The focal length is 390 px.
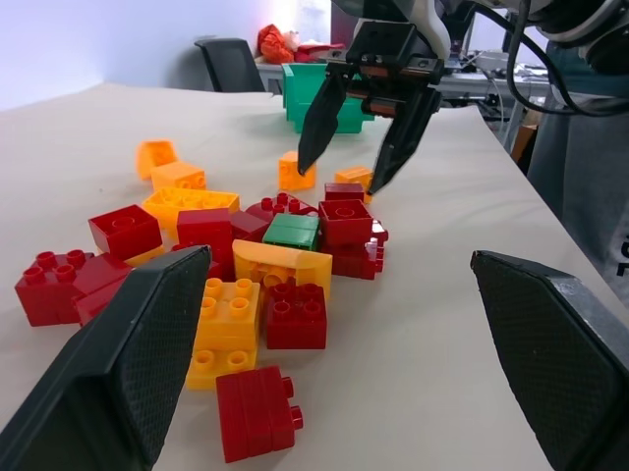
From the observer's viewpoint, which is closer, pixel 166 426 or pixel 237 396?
pixel 166 426

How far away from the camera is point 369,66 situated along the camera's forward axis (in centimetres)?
23.4

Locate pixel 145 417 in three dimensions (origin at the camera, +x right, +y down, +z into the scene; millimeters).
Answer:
(-28, 31, 65)

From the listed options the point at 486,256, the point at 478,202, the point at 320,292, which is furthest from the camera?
the point at 478,202

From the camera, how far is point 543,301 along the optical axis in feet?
0.238

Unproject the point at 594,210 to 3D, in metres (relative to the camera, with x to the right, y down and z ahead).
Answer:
(0.638, -0.061, 0.872)

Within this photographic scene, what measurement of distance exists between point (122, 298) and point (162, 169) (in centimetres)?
28.0

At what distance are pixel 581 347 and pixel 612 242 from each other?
3.378 feet

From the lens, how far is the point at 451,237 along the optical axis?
0.278 meters

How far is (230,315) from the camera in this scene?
0.164m

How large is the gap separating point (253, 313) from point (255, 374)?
0.026m

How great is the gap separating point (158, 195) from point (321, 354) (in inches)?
6.57

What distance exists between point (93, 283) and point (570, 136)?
997 mm

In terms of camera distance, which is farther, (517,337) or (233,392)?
(233,392)

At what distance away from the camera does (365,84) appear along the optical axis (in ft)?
0.834

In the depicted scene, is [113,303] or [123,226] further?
[123,226]

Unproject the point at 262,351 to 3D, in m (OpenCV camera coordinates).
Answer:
(-0.024, 0.054, 0.181)

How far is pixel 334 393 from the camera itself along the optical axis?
0.535 ft

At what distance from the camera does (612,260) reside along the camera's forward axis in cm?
88.8

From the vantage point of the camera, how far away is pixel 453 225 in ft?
0.970

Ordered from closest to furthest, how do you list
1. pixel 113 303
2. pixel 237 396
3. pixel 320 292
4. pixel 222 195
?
pixel 113 303
pixel 237 396
pixel 320 292
pixel 222 195

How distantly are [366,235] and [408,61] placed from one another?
0.105m

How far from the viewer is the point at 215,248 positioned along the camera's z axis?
216mm
